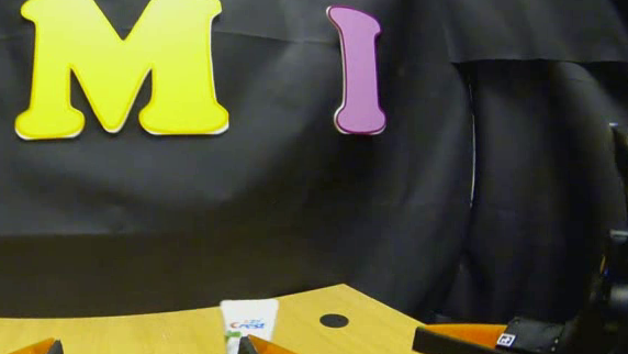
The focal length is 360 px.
> Figure out whether pixel (233, 47) or pixel (337, 74) is nearer the camera.
pixel (233, 47)
> what is distance of pixel (179, 8) to the camera
Report lengths in inches.
20.7 in
> Which has the larger distance to the camera, pixel (205, 72) or pixel (97, 307)?
pixel (205, 72)
> Tell me whether pixel (58, 7) is closer to the camera than pixel (446, 232). (yes/no)
yes
> Quick check: how far is pixel (446, 232) from pixel (97, 307) (inches)?
32.5 in
> How far apart, point to point, are pixel (337, 74) and pixel (58, 7) (inches)?
20.7 in
